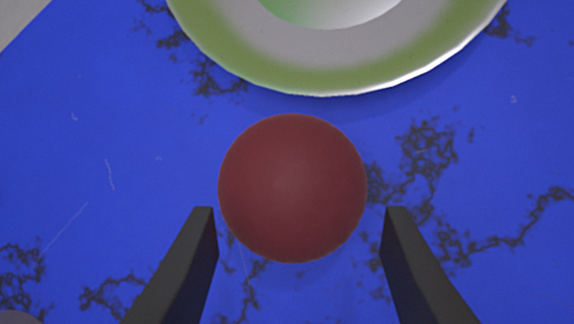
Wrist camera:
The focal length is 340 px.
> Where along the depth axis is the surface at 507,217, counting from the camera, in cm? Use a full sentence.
The surface at 507,217 lies at roughly 14.2 cm from the camera.
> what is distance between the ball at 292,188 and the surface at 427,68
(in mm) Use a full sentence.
The ball at 292,188 and the surface at 427,68 are 79 mm apart.
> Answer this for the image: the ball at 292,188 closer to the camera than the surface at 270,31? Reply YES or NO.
YES
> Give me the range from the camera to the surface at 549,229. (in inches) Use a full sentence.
Seen from the camera, the surface at 549,229 lies at a depth of 5.5 in.
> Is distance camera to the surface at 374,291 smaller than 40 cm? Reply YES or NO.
YES
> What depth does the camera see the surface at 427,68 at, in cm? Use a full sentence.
In camera coordinates, the surface at 427,68 has a depth of 13.7 cm.
